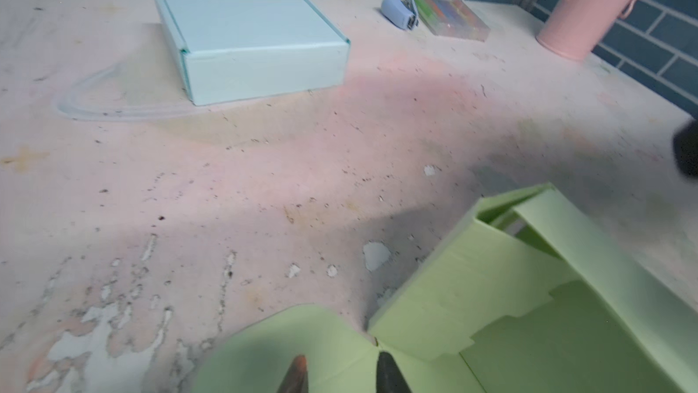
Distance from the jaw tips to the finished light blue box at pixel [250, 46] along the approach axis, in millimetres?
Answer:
212mm.
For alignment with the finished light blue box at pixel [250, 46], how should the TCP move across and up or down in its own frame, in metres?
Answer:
Left: 0.07m; up: 0.08m.
